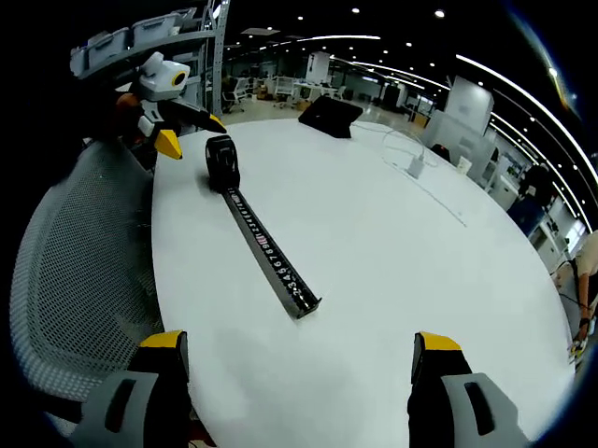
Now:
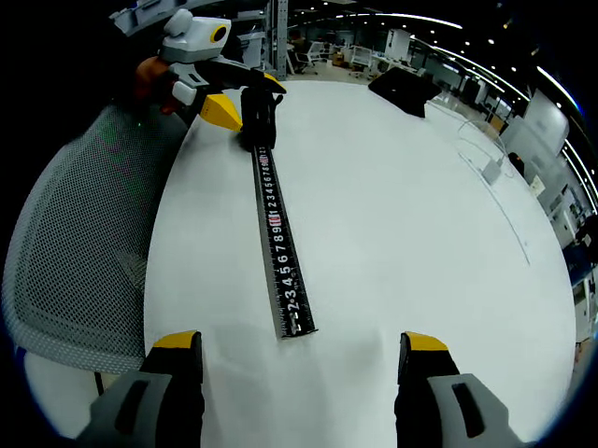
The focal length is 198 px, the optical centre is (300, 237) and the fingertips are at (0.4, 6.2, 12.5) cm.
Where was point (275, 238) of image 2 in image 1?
[267, 251]
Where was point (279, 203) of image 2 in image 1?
[261, 228]
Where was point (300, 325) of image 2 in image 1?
[306, 303]
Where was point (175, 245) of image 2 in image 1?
[175, 272]
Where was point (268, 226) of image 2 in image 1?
[259, 244]
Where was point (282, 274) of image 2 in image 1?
[281, 274]
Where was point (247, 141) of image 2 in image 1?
[214, 183]
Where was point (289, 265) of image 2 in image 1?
[284, 267]
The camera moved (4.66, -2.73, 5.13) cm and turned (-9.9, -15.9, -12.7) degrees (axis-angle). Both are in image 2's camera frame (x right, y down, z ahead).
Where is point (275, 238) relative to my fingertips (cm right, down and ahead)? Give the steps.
Match in image 1: (267, 251)
Lens distortion: small
Corrected for the turn = (267, 251) rotated by (9.9, 15.9, 12.7) degrees = (324, 215)
Shift in x = 324 - 275 = 49 px
Pixels from centre = 324 - 300 = 24 px
Depth = (focal length · move right - pixels from centre · move ahead) / shift = (198 · 4.66 - 24 · 5.13) / 49 = (922.68 - 123.12) / 49 = 799.56 / 49 = 16.3 cm
Right of the camera = (x - centre x) · depth / focal length = (275 - 300) · 16.3 / 198 = -2.1 cm
Down from the camera = (y - centre y) · depth / focal length = (238 - 237) · 16.3 / 198 = 0.1 cm
From the fingertips = (right, down, depth) - fingertips = (-2.1, 0.1, 16.3) - (0.4, 6.2, 12.5) = (-2.5, -6.1, 3.8) cm
Would closing now pinch that exact spot? no
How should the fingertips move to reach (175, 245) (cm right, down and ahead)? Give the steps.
Match in image 1: (175, 272)
Lens distortion: large, but it mostly cancels out here
Corrected for the turn = (175, 272) rotated by (9.9, 15.9, 12.7) degrees = (242, 216)
Shift in x = 242 - 175 = 67 px
Pixels from centre = 242 - 300 = -58 px
Depth = (focal length · move right - pixels from centre · move ahead) / shift = (198 · 4.66 - (-58) · 5.13) / 67 = (922.68 - (-297.54)) / 67 = 1220.22 / 67 = 18.2 cm
Right of the camera ≈ -13.5 cm
Down from the camera ≈ 0.8 cm
From the fingertips = (right, down, depth) - fingertips = (-13.5, 0.8, 18.2) - (0.4, 6.2, 12.5) = (-13.9, -5.4, 5.7) cm
Would closing now pinch that exact spot? no
